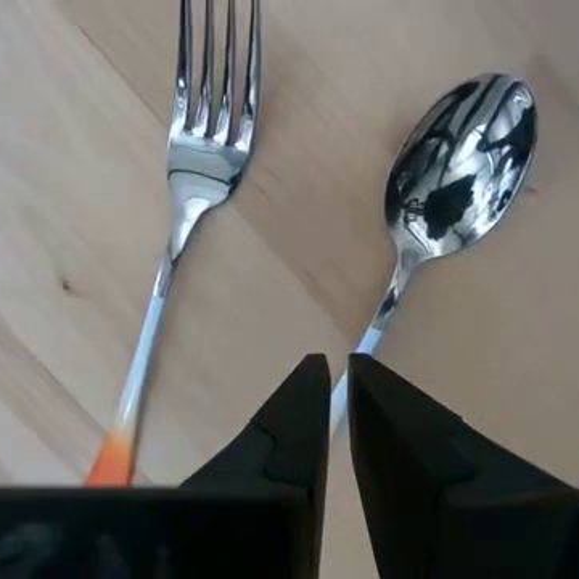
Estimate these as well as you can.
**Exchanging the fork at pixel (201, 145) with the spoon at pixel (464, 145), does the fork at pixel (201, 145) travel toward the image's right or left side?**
right

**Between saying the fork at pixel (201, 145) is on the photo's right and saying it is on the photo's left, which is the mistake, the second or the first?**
the first

